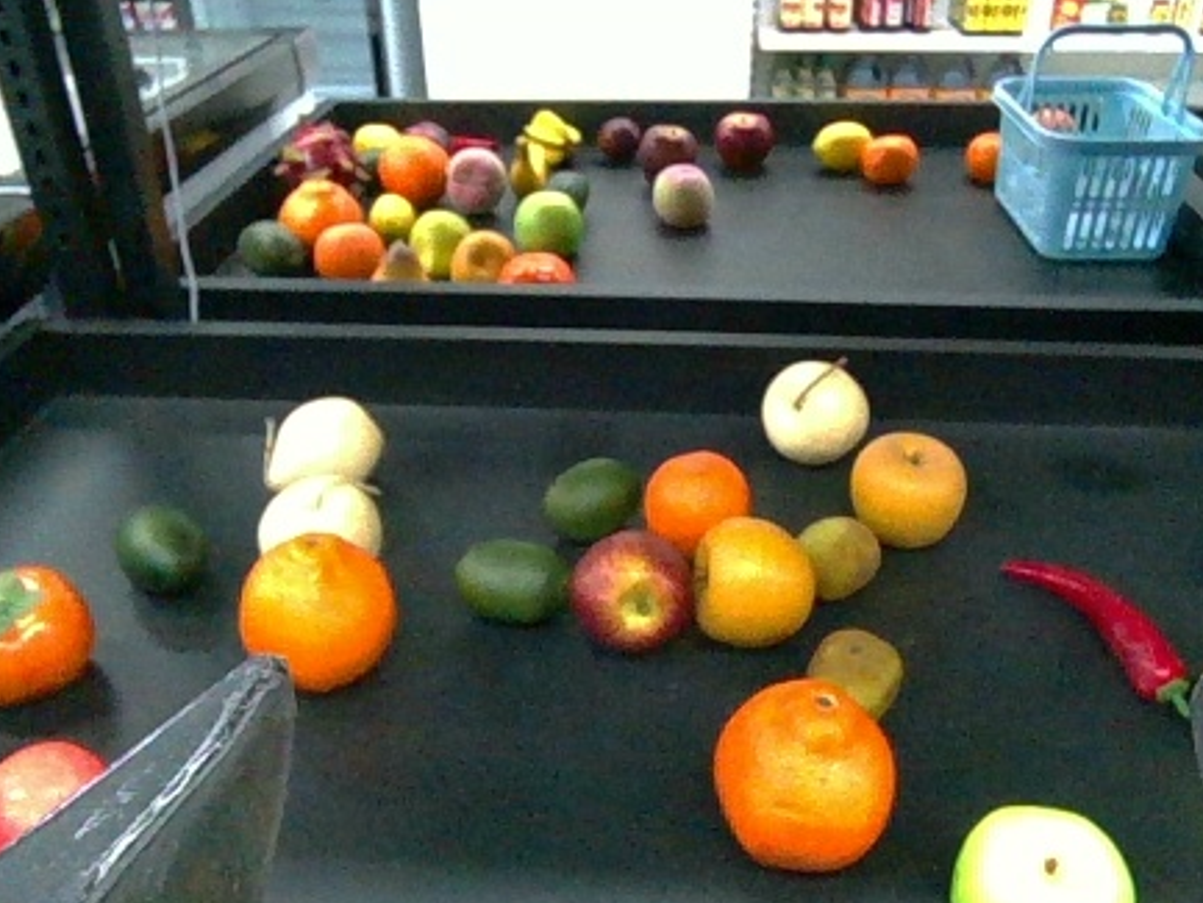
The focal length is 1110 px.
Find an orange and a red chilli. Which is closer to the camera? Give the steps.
Orange: at (804, 773), depth ≈ 55.5 cm
Red chilli: at (1101, 620), depth ≈ 74.7 cm
Comparison: 55.5 < 74.7
Closer to the camera: orange
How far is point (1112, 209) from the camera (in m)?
1.402
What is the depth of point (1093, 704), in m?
0.697
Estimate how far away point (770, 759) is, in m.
0.563
